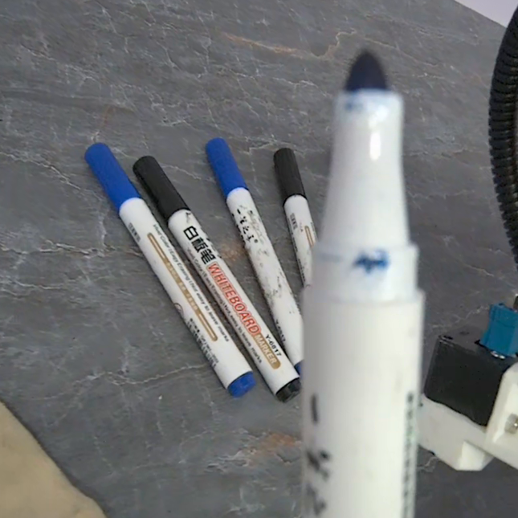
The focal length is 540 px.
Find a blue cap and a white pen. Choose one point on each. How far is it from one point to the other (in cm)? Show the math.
Blue cap: at (104, 165), depth ≈ 26.5 cm
White pen: at (361, 295), depth ≈ 5.4 cm
Offset across the image ≈ 13.9 cm
Depth offset = 26.5 - 5.4 = 21.1 cm
Distance = √(offset across the image² + depth offset²) = √(13.9² + 21.1²) = 25.3 cm
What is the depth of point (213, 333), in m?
0.247
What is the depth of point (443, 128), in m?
0.429
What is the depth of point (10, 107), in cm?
27.0
